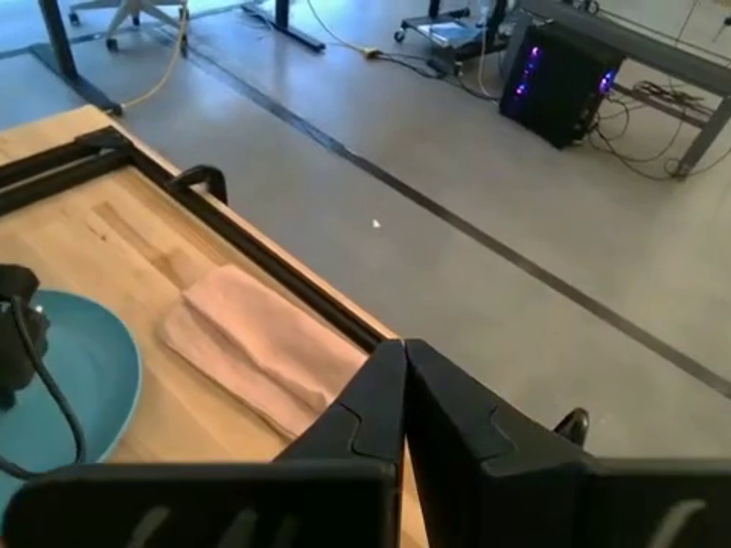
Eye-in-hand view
pixel (695, 280) z-depth (m) ... 2.10
cloth (x, y) ... (264, 353)
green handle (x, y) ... no green handle in this image
